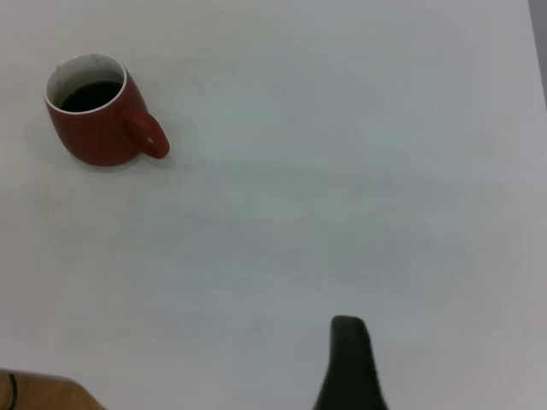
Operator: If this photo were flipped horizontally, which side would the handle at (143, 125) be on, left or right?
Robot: right
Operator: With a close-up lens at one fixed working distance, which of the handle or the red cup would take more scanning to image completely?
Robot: the red cup
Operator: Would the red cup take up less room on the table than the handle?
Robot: no
